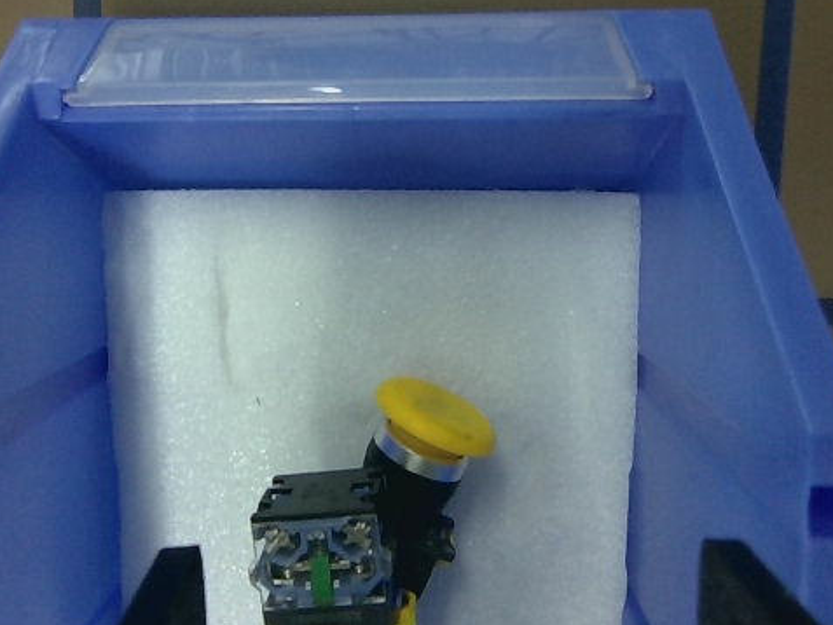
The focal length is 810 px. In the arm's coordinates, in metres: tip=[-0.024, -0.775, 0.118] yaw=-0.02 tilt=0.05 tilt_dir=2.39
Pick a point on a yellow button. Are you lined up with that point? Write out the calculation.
Yellow button: at (430, 416)
Going straight down, the gripper lands at: (437, 455)
Error right in the image ≈ -0.002 m
Error up in the image ≈ 0.011 m
Image right, in the arm's axes = (cos(yaw), sin(yaw)) = (cos(-0.02), sin(-0.02)) = (1.000, -0.020)
Image up, in the arm's axes = (-sin(yaw), cos(yaw)) = (0.020, 1.000)
Move = error right · image right + error up · image up = -0.002 · (1.000, -0.020) + 0.011 · (0.020, 1.000) = (-0.002, 0.011) m
Goal = tip + move = (-0.024, -0.775) + (-0.002, 0.011) = (-0.026, -0.764) m
Length of the move = √((-0.002)² + 0.011²) = 0.011 m
Lined up (within 0.02 m)? 0.011 < 0.02, so yes
